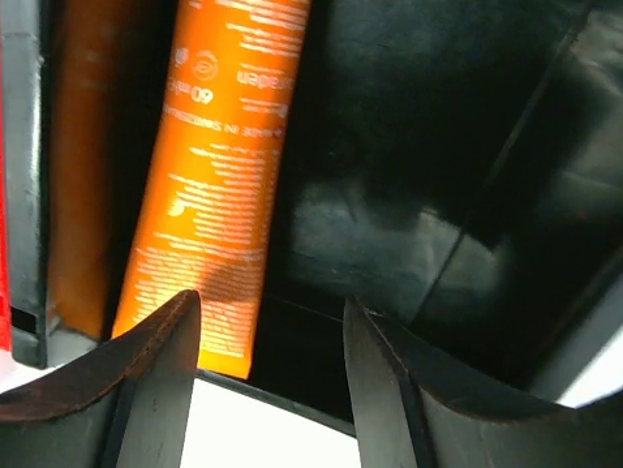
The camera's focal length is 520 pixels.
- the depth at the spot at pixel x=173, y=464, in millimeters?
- approx. 111 mm
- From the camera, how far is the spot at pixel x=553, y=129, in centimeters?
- approx. 15.0 cm
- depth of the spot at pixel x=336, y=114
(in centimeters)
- approx. 15.8 cm
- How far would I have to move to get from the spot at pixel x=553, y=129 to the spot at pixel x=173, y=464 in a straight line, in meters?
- approx. 0.134 m
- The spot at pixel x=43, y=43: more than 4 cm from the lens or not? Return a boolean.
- true
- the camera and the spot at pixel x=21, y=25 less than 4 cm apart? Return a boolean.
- false
